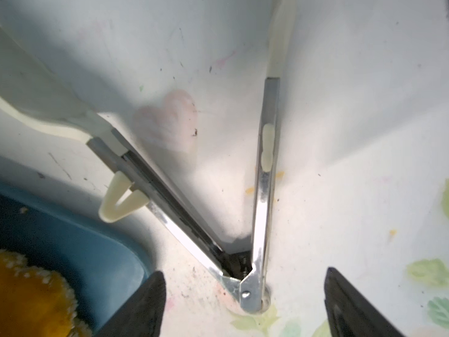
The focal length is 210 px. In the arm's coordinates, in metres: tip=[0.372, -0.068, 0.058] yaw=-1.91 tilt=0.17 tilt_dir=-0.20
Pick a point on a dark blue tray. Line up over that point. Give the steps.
Dark blue tray: at (9, 220)
Spot straight below the gripper: (240, 220)
Offset right in the image: about -0.149 m
Offset up in the image: about 0.004 m
Image right, in the arm's axes = (cos(yaw), sin(yaw)) = (cos(-1.91), sin(-1.91)) = (-0.333, -0.943)
Image up, in the arm's axes = (-sin(yaw), cos(yaw)) = (0.943, -0.333)
Move = offset right * image right + offset up * image up = -0.149 * (-0.333, -0.943) + 0.004 * (0.943, -0.333) = (0.053, 0.139) m
New position = tip + move = (0.372, -0.068) + (0.053, 0.139) = (0.425, 0.071) m
Distance to move = sqrt(0.053^2 + 0.139^2) = 0.149 m
Lined up already (within 0.02 m)? 0.149 >= 0.02, so no
